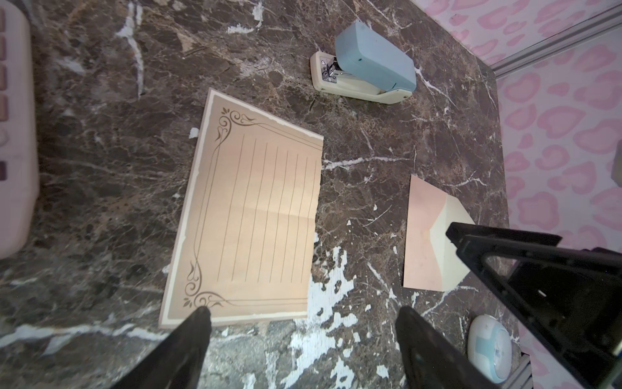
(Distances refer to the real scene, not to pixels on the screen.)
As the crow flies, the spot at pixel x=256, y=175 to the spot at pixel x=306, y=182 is 5.7 cm.
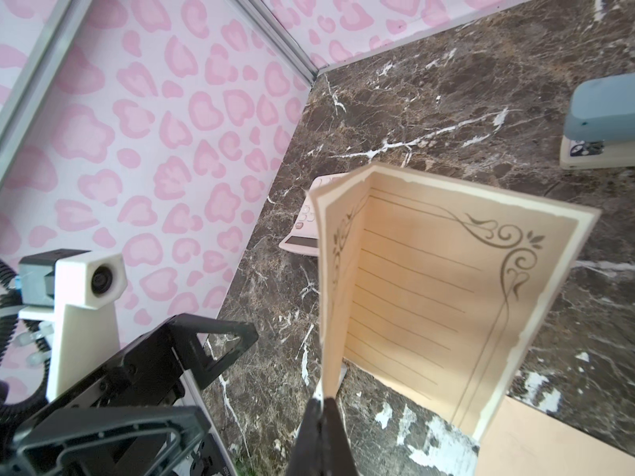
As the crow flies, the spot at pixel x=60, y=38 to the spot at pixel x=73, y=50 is 3.8 cm.
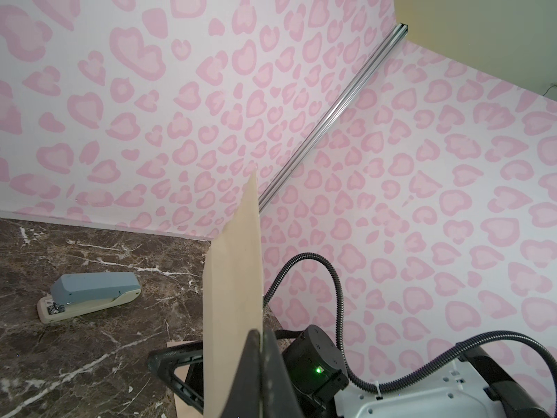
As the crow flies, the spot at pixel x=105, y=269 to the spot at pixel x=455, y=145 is 96.1 cm.
